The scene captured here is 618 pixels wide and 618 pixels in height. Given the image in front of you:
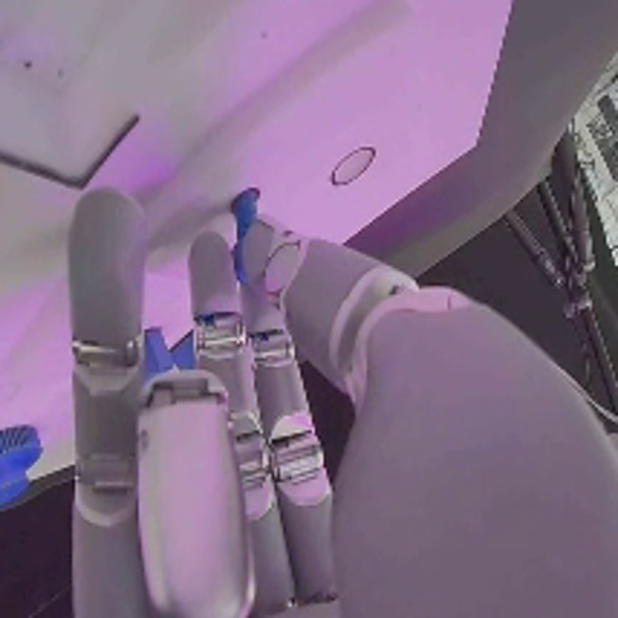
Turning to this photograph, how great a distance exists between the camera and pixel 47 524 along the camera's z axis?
658 millimetres

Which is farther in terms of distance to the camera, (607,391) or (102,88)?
(607,391)

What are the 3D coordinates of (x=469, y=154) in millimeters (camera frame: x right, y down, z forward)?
(110, -90, 254)

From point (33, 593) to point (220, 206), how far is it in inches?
32.21

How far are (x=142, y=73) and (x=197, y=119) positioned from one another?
0.035 meters

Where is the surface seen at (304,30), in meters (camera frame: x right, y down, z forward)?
(-0.003, -0.057, 0.092)

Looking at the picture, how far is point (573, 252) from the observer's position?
59.5 centimetres

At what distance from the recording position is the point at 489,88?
180mm

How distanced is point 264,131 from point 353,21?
0.037 metres

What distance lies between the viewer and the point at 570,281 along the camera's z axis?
59.5 centimetres

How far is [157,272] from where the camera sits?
0.148m

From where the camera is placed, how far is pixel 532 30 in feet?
0.487

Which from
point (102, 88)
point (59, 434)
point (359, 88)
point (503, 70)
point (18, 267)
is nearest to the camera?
point (102, 88)

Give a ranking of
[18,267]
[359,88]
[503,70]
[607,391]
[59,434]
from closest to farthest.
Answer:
[18,267] < [359,88] < [503,70] < [59,434] < [607,391]

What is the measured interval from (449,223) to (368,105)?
32.8cm

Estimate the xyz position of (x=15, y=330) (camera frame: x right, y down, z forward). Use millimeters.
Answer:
(-107, 3, 122)

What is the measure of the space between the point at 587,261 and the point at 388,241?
18.67 inches

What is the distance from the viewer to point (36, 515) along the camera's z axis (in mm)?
642

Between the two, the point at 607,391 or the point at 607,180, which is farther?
the point at 607,180

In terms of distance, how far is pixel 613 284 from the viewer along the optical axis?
3.948ft

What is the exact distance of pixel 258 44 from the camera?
8.7 cm

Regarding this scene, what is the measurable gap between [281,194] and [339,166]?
0.091ft

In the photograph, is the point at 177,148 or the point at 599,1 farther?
the point at 599,1
